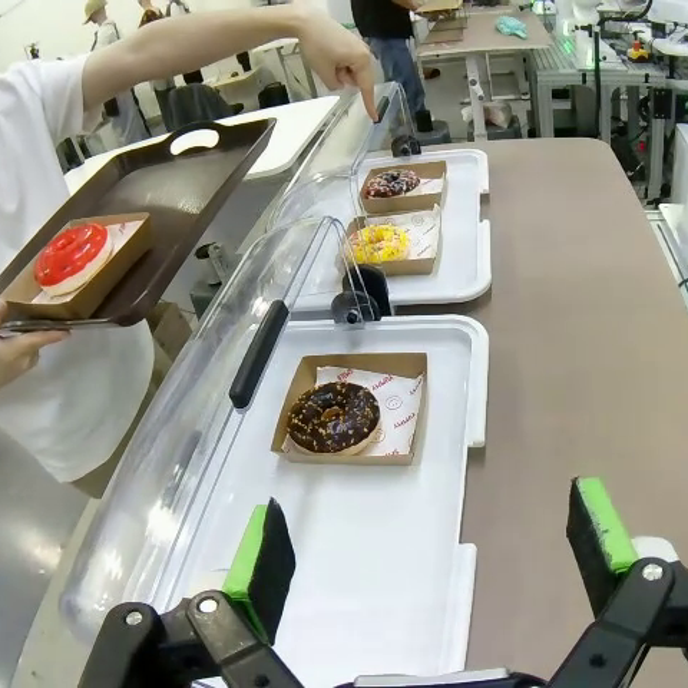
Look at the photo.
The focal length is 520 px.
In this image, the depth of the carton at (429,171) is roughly 0.90 meters.
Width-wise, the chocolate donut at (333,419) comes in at 0.09 meters.
